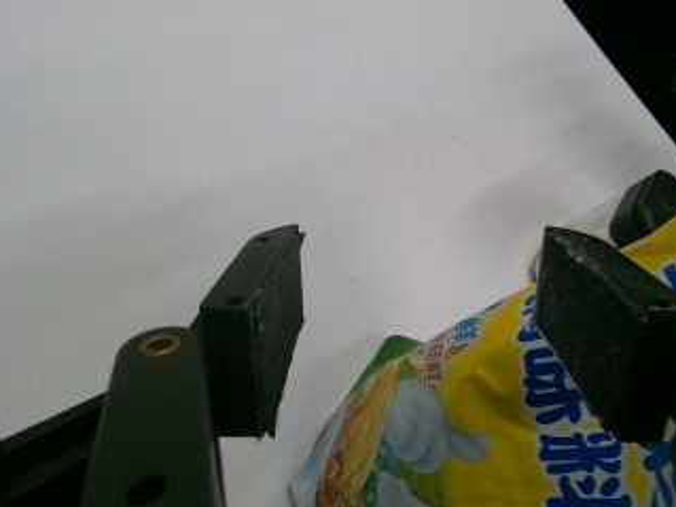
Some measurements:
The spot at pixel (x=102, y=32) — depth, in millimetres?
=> about 247 millimetres
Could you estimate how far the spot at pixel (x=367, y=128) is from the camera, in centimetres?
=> about 30.1 centimetres
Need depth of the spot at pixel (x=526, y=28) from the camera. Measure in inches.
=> about 18.0 inches
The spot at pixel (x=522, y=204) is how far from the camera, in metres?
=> about 0.338 metres
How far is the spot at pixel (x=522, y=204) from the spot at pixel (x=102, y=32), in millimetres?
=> about 287 millimetres
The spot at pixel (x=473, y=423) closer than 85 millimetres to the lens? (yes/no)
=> no
